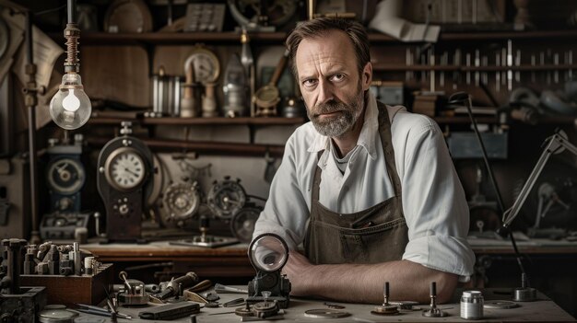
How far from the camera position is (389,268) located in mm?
3027

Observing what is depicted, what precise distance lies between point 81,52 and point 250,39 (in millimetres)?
1345

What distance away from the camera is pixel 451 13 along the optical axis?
20.3 ft

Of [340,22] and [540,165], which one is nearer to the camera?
[340,22]

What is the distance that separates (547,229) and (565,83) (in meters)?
1.15

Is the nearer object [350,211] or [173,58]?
[350,211]

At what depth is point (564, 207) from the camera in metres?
5.81

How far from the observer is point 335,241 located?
365 cm

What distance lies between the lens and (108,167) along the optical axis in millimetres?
5477

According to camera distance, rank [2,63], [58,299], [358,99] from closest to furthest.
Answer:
[58,299]
[358,99]
[2,63]

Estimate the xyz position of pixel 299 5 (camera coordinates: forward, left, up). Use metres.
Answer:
(6.20, -0.08, 1.17)

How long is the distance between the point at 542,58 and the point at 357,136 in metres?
3.14

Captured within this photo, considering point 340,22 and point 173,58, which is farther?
point 173,58

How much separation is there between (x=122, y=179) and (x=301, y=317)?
298cm

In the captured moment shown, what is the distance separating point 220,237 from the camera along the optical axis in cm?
577

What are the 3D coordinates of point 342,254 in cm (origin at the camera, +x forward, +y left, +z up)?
(364, -24, -41)

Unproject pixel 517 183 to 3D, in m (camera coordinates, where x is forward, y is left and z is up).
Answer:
(6.07, -1.68, -0.16)

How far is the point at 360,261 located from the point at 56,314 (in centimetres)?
138

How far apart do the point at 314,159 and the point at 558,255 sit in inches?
99.5

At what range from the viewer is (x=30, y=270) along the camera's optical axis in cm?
299

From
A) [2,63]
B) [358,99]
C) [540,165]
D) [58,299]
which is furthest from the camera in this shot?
[2,63]

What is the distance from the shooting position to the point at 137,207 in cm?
550

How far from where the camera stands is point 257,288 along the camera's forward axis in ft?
9.66
